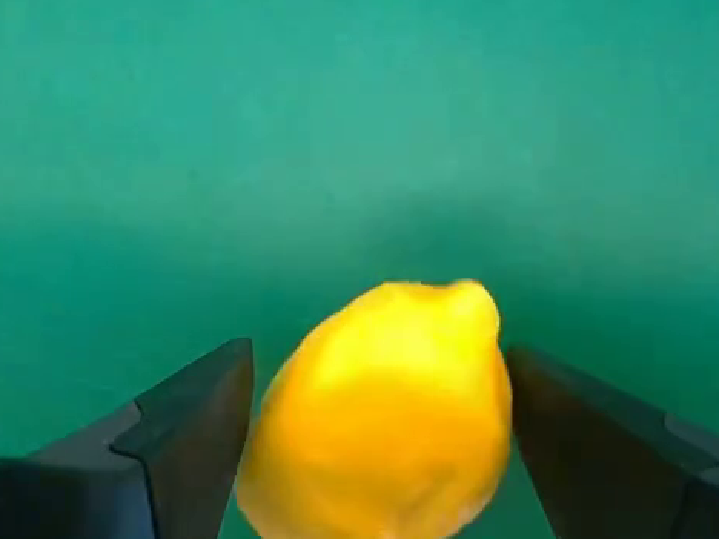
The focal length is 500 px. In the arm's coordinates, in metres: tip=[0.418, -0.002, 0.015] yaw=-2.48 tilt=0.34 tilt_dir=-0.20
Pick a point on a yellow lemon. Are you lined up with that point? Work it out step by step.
Yellow lemon: pixel (381, 412)
Where the gripper would land: (385, 358)
Offset right in the image ≈ 0.003 m
Offset up in the image ≈ -0.002 m
Image right, in the arm's axes = (cos(yaw), sin(yaw)) = (cos(-2.48), sin(-2.48)) = (-0.789, -0.614)
Image up, in the arm's axes = (-sin(yaw), cos(yaw)) = (0.614, -0.789)
Move = offset right * image right + offset up * image up = 0.003 * (-0.789, -0.614) + (-0.002) * (0.614, -0.789) = (-0.004, 0.000) m
New position = tip + move = (0.418, -0.002) + (-0.004, 0.000) = (0.414, -0.002) m
Distance to move = sqrt((-0.004)^2 + 0.000^2) = 0.004 m
Lined up (within 0.02 m)? 0.004 < 0.02, so yes
